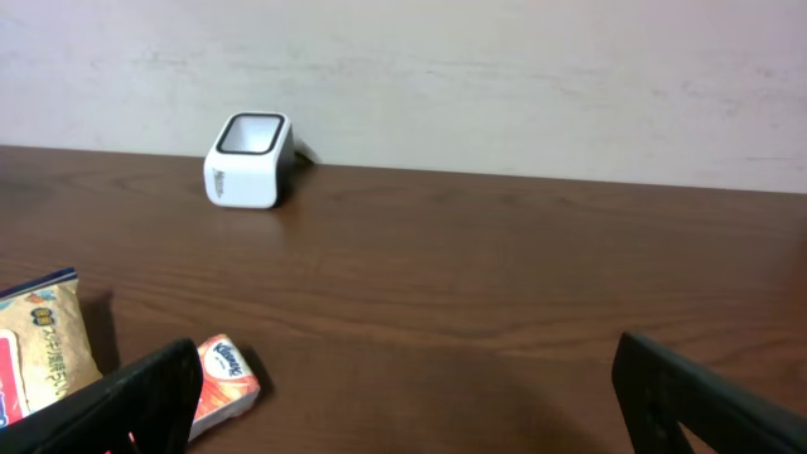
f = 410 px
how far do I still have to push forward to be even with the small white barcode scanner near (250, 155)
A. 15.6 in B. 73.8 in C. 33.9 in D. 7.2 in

A

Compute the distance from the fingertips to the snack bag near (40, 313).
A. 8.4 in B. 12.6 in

B

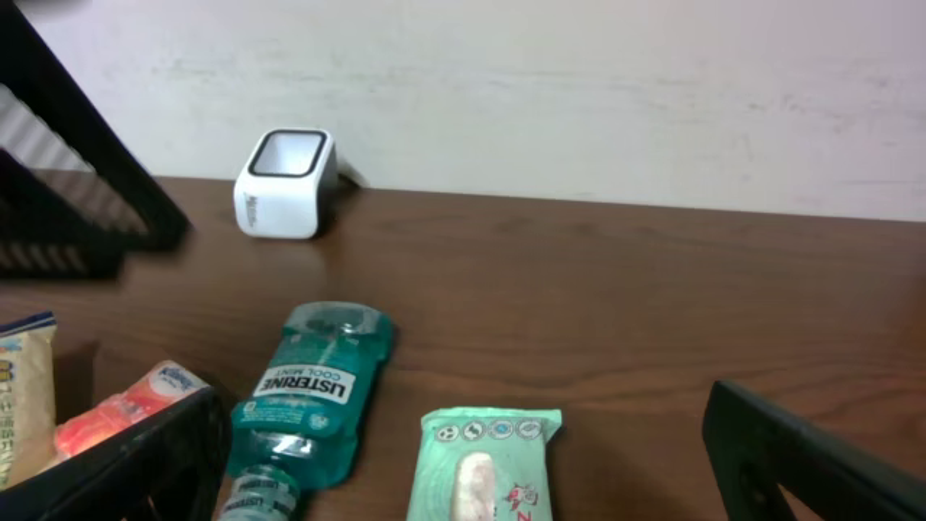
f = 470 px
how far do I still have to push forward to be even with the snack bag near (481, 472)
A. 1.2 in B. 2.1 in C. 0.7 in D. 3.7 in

D

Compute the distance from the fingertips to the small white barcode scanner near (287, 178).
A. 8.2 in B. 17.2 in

B

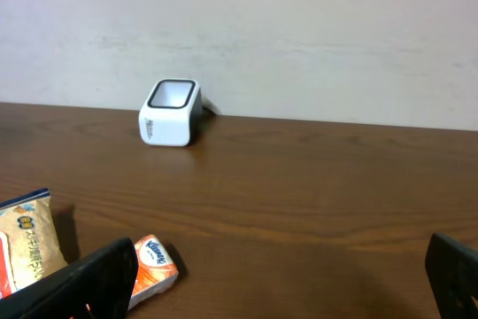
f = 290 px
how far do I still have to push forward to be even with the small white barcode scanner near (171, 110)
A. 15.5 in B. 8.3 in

A

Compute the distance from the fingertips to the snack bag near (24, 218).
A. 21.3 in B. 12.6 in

B

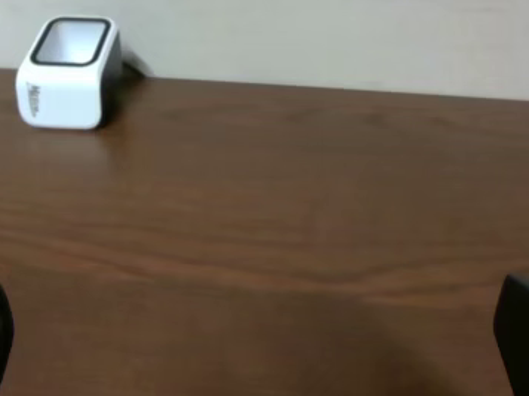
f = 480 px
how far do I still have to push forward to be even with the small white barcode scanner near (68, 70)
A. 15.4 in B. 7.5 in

A

